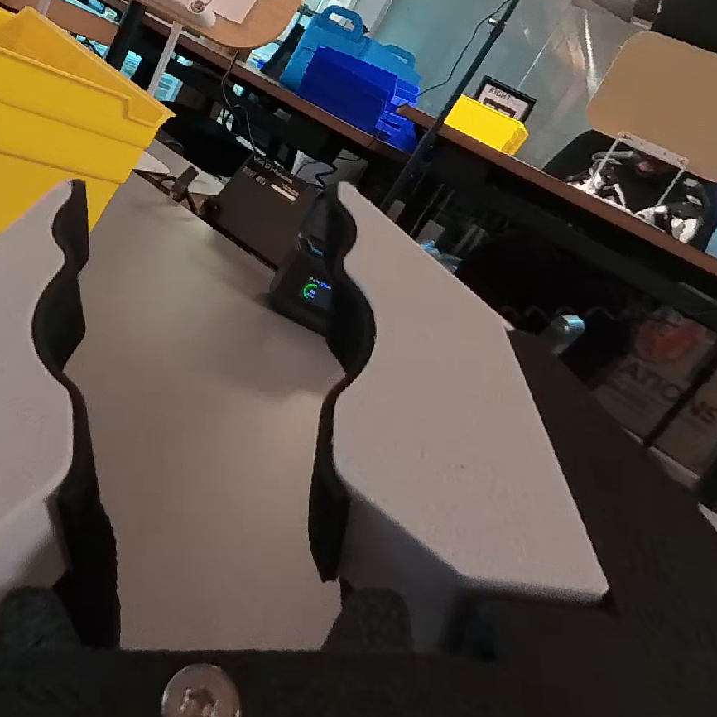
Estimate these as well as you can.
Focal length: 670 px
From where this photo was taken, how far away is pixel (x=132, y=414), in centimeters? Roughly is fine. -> about 28 cm
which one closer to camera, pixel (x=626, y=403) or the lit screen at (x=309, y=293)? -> the lit screen at (x=309, y=293)
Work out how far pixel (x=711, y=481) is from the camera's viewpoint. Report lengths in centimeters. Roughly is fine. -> about 204 cm
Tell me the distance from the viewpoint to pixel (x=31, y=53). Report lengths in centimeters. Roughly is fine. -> about 42 cm
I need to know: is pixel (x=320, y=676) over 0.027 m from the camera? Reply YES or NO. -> YES
